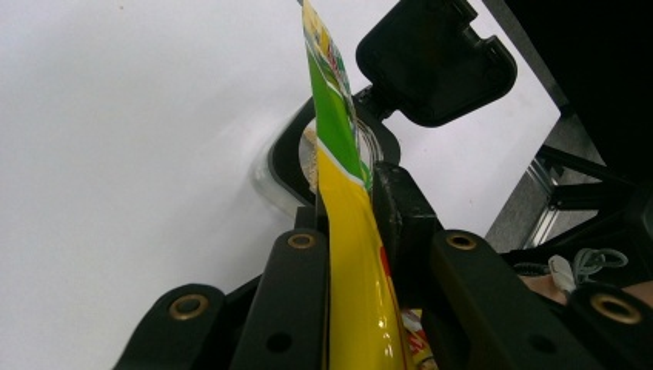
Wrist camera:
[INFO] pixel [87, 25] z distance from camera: 23 centimetres
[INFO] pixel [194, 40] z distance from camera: 26 centimetres
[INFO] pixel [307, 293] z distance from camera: 6 centimetres
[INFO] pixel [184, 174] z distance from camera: 25 centimetres
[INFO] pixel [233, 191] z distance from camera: 26 centimetres
